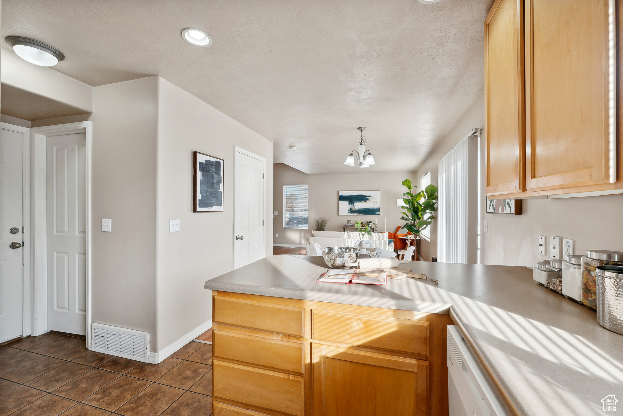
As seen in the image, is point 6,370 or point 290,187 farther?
point 290,187

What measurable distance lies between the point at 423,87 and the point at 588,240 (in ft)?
5.80

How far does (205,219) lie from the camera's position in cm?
293

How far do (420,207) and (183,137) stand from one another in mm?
4158

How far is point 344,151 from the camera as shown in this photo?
5359 millimetres

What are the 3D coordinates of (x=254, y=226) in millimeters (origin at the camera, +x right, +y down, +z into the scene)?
(-804, 254, 4012)

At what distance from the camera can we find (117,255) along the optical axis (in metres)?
2.47

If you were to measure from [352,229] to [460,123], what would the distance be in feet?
17.7

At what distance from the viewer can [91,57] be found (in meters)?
2.05

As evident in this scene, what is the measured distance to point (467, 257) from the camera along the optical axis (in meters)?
2.99

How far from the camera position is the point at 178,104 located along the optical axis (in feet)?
8.41

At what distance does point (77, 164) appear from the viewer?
2.76 meters

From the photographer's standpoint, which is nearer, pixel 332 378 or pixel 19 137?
pixel 332 378

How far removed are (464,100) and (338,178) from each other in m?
6.05

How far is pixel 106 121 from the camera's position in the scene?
2.53 m

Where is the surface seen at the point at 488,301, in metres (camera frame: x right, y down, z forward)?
(0.73, 0.39, 1.18)

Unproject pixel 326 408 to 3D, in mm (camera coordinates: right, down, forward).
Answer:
(71, 932, 1330)

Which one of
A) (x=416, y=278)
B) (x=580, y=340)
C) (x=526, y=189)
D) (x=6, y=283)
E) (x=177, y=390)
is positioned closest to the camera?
(x=580, y=340)

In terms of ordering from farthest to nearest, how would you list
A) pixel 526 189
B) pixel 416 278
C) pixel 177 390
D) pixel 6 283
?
1. pixel 6 283
2. pixel 177 390
3. pixel 416 278
4. pixel 526 189

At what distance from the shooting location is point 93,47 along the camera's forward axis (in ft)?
6.34

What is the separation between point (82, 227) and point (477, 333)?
327 cm

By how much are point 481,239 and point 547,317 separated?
6.28 ft

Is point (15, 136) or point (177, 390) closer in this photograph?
point (177, 390)
